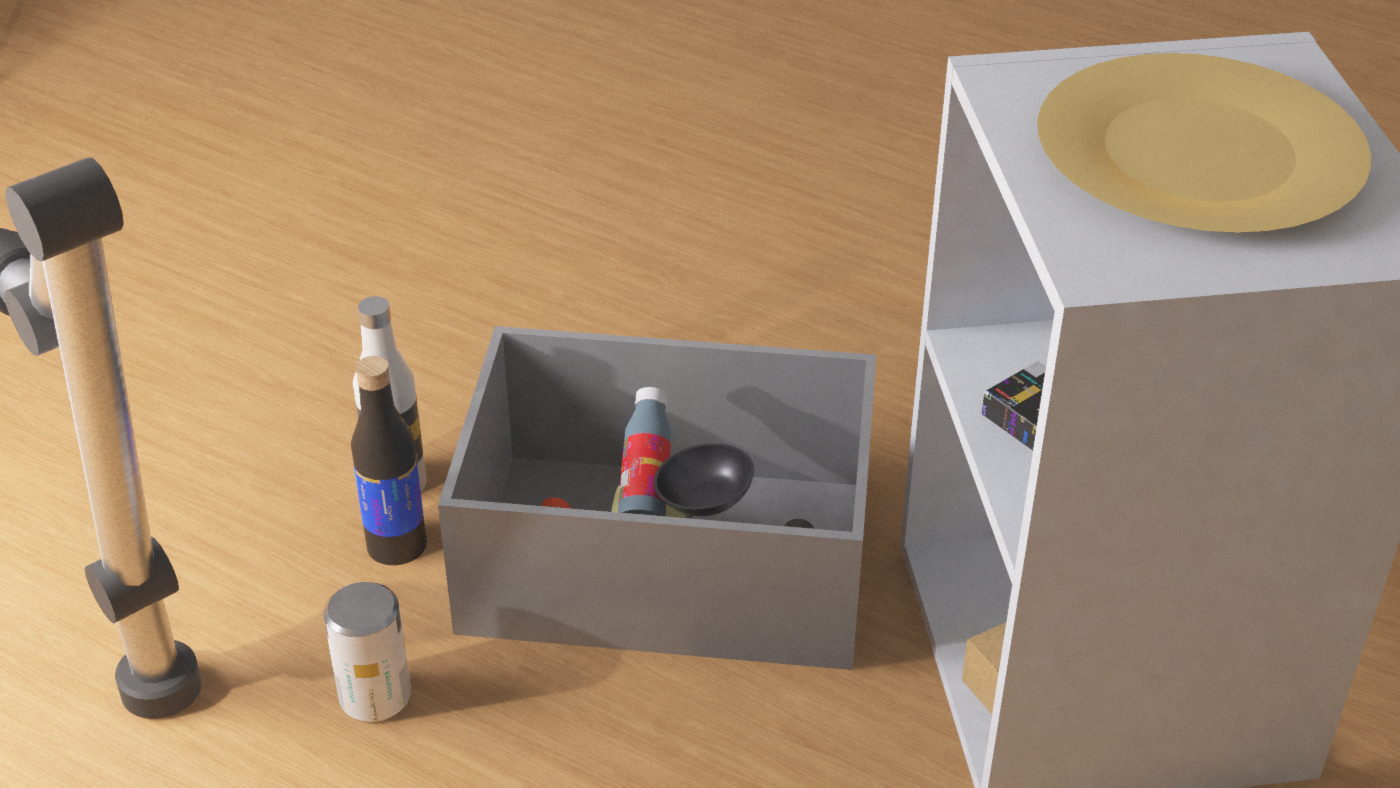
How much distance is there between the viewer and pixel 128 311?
220.5 centimetres

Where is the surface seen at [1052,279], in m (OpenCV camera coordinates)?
(0.244, -0.079, 1.329)

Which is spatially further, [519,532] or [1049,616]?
[519,532]

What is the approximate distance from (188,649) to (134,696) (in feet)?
0.22

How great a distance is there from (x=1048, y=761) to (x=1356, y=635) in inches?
10.78

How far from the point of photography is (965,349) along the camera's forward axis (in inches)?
66.97

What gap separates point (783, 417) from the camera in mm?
1934

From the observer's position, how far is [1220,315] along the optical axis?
132.8 cm

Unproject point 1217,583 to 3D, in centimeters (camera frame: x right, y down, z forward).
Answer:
(40.7, 14.9, 151.0)

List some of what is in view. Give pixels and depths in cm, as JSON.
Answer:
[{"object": "bottle", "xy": [645, 454], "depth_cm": 180.3}]

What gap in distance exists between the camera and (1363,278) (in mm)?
1330

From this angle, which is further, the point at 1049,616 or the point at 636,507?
the point at 636,507

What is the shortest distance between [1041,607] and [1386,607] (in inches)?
21.08

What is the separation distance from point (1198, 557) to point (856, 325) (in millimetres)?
760

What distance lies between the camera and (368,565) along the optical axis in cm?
189.5

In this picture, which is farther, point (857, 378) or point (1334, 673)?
point (857, 378)

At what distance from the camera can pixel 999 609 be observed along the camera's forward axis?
183.1 centimetres

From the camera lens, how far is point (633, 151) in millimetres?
2462
